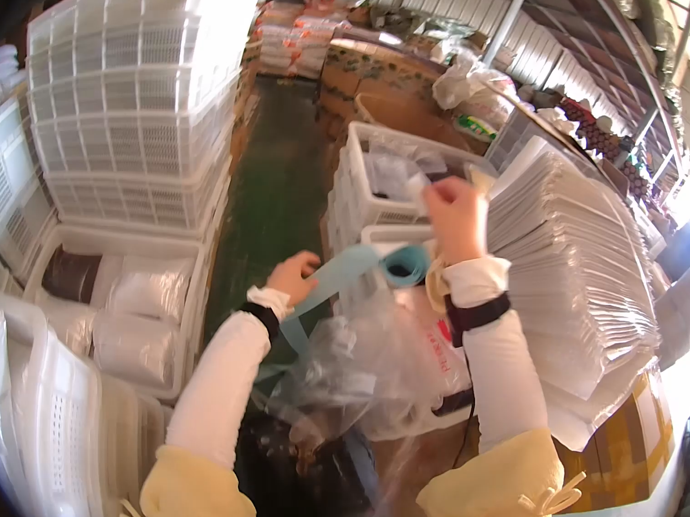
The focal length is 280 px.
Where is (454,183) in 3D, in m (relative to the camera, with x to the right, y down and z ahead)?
(0.125, -0.087, 0.299)

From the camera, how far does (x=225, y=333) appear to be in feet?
1.01

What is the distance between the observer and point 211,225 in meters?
0.85

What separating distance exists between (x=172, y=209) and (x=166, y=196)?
42mm

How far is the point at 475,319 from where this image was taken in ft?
0.90

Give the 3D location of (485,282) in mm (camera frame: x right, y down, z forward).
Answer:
(139, 24, 254)

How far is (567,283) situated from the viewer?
10.80 inches

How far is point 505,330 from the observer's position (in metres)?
0.24

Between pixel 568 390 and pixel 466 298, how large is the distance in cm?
16.7

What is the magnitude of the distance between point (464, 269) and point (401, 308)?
0.21 meters

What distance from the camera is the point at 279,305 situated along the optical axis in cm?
36.9

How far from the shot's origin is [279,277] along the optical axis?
0.42 metres

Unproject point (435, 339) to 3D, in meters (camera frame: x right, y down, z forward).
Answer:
(0.138, 0.125, 0.405)

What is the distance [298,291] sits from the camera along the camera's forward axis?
0.41 metres

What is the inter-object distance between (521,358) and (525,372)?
16 mm

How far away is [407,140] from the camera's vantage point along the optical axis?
2.866 feet
